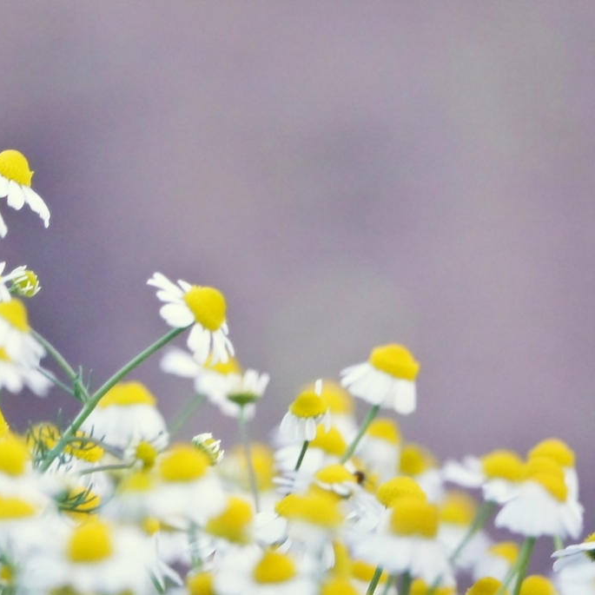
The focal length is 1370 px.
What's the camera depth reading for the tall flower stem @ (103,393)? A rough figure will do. 21cm
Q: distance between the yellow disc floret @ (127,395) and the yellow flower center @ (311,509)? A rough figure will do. 5cm
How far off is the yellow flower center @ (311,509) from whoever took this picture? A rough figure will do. 20cm
